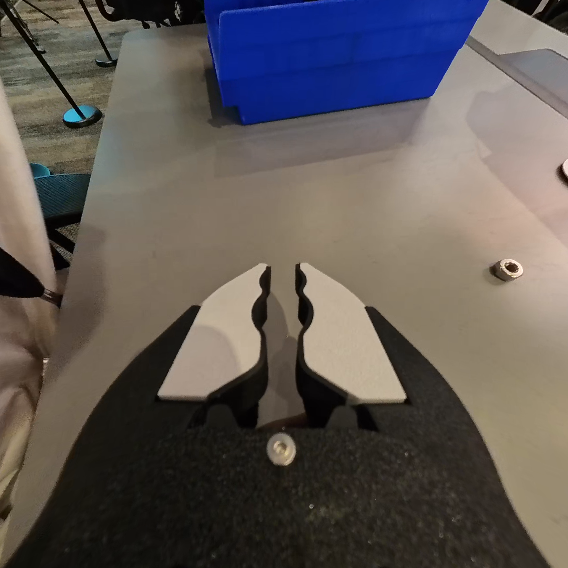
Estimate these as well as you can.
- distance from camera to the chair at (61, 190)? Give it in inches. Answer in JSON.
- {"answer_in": 12.0}
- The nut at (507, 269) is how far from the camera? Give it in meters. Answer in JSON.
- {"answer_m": 0.202}
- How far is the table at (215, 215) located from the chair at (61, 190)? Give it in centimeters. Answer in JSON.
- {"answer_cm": 23.4}
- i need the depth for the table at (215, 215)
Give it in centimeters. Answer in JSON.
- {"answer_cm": 23.6}
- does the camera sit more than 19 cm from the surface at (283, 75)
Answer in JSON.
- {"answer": true}
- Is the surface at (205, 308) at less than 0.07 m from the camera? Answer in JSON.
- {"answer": false}
